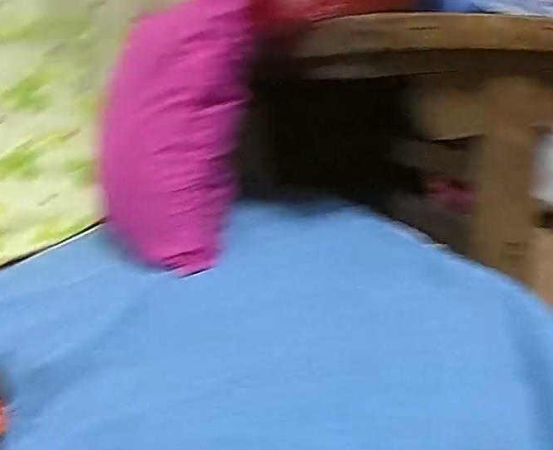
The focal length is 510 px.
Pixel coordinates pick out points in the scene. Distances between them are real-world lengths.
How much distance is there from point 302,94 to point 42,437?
1039 mm

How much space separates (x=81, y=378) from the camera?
424mm

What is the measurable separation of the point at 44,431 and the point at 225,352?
6.71 inches

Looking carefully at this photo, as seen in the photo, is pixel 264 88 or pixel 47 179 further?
pixel 264 88

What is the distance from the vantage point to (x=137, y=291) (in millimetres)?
571

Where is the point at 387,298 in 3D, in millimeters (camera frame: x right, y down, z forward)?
(104, 64, 464)

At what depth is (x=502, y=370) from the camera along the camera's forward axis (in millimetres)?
336

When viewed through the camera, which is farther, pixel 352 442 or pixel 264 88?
pixel 264 88

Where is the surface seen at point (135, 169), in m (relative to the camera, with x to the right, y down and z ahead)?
(-0.168, -0.071, 0.606)

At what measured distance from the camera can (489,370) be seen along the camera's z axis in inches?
13.39

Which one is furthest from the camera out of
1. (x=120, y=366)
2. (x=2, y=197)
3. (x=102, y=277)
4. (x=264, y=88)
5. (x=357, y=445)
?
(x=264, y=88)

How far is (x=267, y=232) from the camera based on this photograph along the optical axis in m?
0.67

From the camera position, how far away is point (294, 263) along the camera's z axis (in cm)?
57.2

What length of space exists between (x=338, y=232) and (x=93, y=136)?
0.67 metres

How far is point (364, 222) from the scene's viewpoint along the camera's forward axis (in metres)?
0.65

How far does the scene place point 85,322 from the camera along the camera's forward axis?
52.3cm

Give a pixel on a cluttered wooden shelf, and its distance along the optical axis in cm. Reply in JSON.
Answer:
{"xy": [523, 39], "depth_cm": 55.1}

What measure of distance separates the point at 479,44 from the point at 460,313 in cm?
31.6
